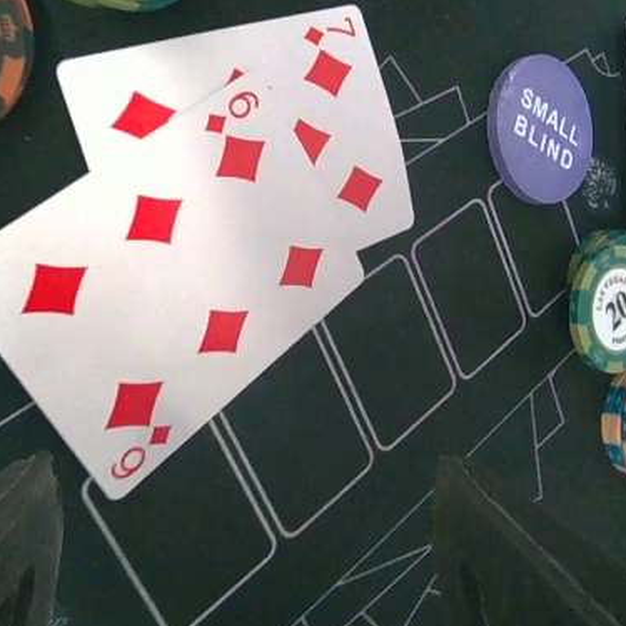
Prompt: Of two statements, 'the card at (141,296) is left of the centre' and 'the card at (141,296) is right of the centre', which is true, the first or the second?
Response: The first

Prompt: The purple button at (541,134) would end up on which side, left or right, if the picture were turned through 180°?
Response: Left

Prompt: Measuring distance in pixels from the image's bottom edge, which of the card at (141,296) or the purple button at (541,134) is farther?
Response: The purple button

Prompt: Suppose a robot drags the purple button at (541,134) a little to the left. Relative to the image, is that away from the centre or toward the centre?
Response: Toward the centre

